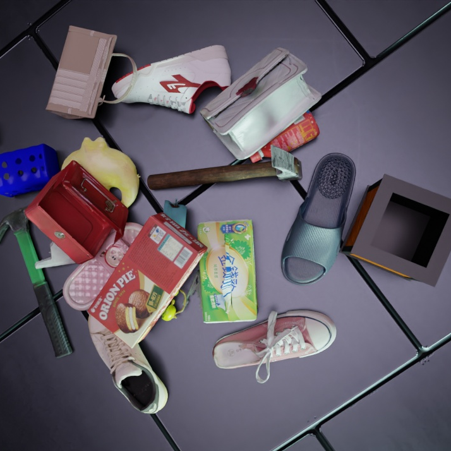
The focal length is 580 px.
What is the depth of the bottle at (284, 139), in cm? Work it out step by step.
Edge pixels: (254, 163), (313, 115)
True size across the line of sight ≈ 14.5 cm
Apparent size = √((313 − 254)² + (163 − 115)²) = 76 px
Depth = focal length × true size ÷ apparent size = 580 × 14.5 ÷ 76 = 110.7 cm
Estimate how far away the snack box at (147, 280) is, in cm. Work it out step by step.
Edge pixels: (182, 226), (109, 330)
True size across the line of sight ≈ 23.5 cm
Apparent size = √((182 − 109)² + (330 − 226)²) = 127 px
Depth = focal length × true size ÷ apparent size = 580 × 23.5 ÷ 127 = 107.3 cm
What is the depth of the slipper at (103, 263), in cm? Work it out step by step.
Edge pixels: (130, 222), (72, 308)
True size across the line of sight ≈ 20.8 cm
Apparent size = √((130 − 72)² + (308 − 222)²) = 104 px
Depth = focal length × true size ÷ apparent size = 580 × 20.8 ÷ 104 = 116.0 cm
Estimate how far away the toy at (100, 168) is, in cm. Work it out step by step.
Edge pixels: (67, 156), (137, 196)
True size across the line of sight ≈ 16.3 cm
Apparent size = √((137 − 67)² + (196 − 156)²) = 81 px
Depth = focal length × true size ÷ apparent size = 580 × 16.3 ÷ 81 = 116.7 cm
